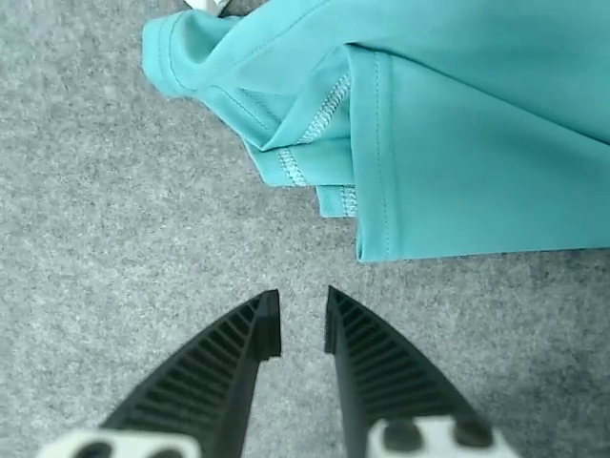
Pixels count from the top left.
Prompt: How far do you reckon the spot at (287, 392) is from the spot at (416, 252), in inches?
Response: 4.2in

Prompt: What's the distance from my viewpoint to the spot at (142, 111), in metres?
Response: 0.211m

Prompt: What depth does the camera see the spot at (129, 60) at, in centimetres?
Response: 20.7cm

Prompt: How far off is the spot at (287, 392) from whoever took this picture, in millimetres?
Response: 231mm

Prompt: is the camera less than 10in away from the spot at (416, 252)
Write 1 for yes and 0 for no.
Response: 1

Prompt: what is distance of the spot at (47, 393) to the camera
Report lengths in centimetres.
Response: 24.8cm

